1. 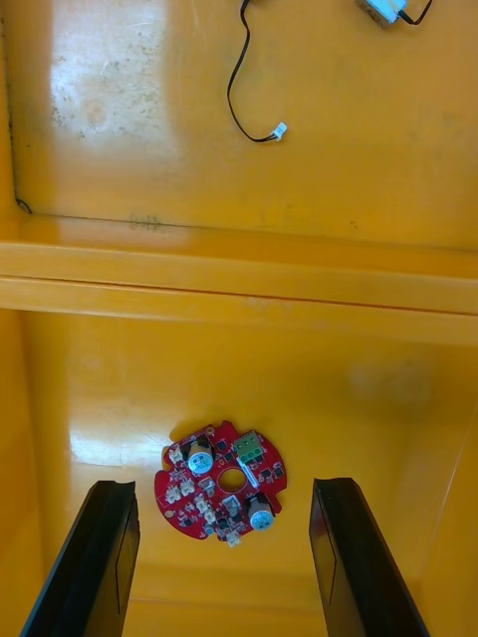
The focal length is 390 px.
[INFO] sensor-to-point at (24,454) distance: 268 millimetres
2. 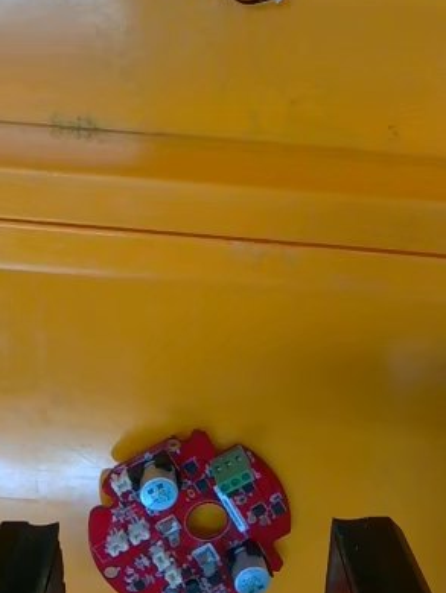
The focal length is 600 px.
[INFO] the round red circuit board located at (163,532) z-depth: 274 millimetres
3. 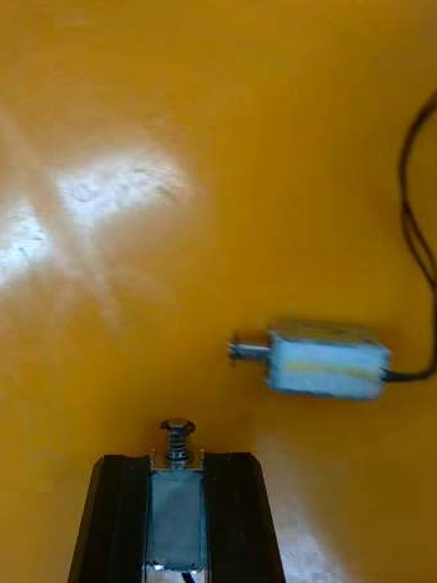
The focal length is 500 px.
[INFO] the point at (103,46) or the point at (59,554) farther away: The point at (59,554)
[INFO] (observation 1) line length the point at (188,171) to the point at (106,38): 76 millimetres
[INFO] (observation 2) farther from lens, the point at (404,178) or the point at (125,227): The point at (404,178)
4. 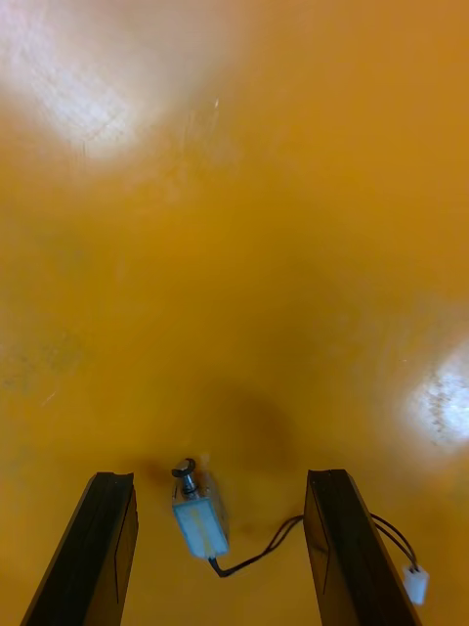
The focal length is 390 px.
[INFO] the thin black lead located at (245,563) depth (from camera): 122 millimetres
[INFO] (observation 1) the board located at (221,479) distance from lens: 273 millimetres
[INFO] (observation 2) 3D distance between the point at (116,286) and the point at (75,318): 23 millimetres
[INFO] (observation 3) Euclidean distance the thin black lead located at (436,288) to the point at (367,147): 32 millimetres
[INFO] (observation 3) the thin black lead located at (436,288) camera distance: 103 millimetres
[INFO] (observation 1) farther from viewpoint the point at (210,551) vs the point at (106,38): The point at (210,551)
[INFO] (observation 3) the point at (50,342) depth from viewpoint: 108 millimetres
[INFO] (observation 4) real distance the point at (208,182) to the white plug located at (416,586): 125 millimetres
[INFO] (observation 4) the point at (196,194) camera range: 90 millimetres
